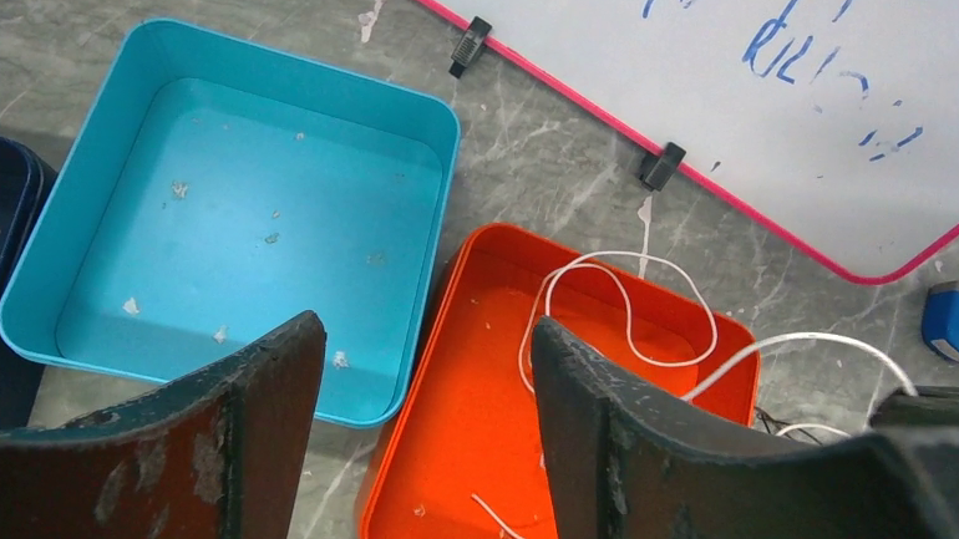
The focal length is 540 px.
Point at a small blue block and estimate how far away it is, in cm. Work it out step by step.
Pixel: (949, 313)
Endpoints: (949, 283), (949, 360)
Span in pixels = 360 - 283 = 77 px
True span ≈ 5.8 cm
Distance = focal length * true span / span in pixels = 540 * 5.8 / 77 = 40.7 cm
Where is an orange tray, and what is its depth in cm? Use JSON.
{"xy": [458, 449], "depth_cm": 31.0}
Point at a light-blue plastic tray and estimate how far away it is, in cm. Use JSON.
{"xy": [245, 207], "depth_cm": 32.1}
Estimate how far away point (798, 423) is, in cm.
35.3
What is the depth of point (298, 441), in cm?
12.3
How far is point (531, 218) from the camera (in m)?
0.36
